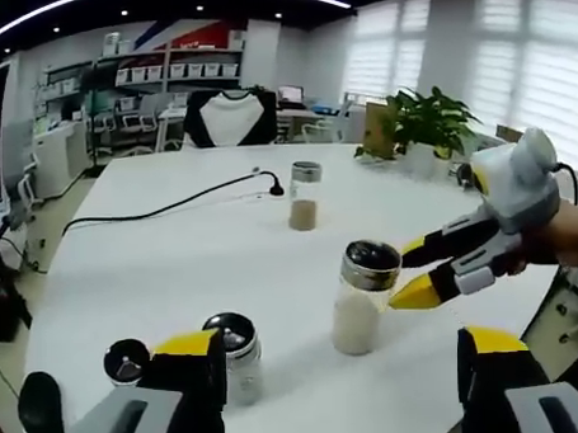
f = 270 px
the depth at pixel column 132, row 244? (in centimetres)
42.8

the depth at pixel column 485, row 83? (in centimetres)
178.4

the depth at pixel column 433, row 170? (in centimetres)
91.8

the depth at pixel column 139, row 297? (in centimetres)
31.8

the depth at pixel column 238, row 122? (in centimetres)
121.2

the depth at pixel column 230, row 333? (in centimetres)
18.3

